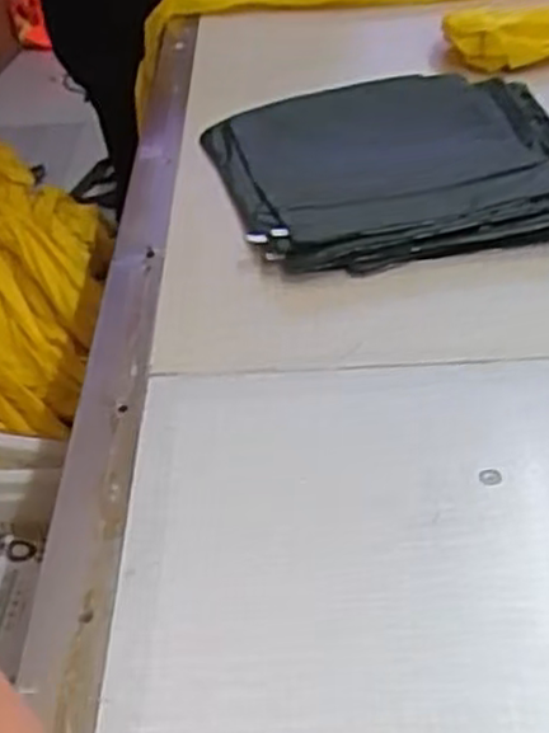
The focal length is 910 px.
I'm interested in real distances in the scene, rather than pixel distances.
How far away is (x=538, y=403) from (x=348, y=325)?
16.3cm

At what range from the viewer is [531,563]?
540 millimetres

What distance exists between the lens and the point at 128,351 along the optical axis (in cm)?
71.6

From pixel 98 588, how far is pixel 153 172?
571 millimetres

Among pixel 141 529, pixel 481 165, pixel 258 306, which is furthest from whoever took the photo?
pixel 481 165

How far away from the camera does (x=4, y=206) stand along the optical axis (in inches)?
57.45

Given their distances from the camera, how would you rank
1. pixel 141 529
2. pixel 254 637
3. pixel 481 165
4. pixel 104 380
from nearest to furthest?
pixel 254 637 → pixel 141 529 → pixel 104 380 → pixel 481 165

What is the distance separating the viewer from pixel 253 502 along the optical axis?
59.7 centimetres

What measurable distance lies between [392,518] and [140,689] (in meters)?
0.193

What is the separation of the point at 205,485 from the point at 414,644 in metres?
0.182

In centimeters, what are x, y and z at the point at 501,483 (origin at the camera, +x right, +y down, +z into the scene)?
(14.8, 7.6, 59.1)

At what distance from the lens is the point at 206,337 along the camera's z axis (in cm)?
72.1

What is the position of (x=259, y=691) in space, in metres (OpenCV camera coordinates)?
(-0.008, 0.176, 0.482)

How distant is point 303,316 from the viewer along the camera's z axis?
74.0 cm

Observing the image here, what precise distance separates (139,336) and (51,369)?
0.728m

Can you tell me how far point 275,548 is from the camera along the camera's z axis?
56.8cm

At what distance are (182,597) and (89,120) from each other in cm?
251.7

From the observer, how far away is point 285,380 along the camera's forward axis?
687 millimetres

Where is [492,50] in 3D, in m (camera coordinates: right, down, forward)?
(0.252, -0.364, 1.080)

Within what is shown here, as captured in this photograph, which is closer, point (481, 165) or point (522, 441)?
point (522, 441)

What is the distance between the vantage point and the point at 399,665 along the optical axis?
0.491 m

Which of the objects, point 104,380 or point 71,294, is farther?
point 71,294
